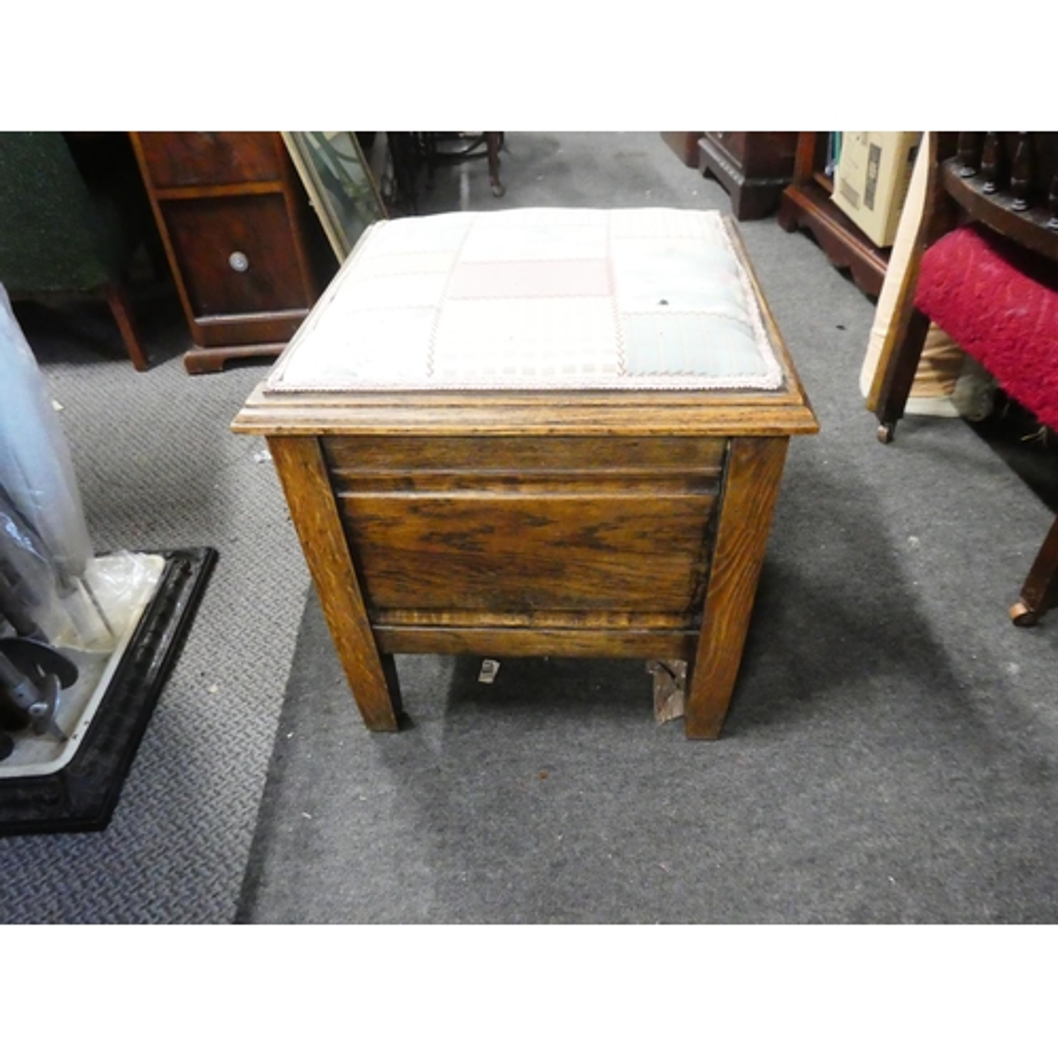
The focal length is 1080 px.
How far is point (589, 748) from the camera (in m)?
1.13
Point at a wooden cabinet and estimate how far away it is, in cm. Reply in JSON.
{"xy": [233, 240], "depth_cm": 172.5}
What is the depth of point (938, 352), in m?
1.55
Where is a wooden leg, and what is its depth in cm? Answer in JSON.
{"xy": [733, 578], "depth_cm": 95.7}
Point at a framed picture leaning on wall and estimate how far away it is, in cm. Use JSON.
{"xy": [337, 185], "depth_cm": 176.7}
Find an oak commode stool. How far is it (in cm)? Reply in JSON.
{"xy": [538, 443], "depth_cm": 88.2}
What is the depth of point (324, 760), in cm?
113.2
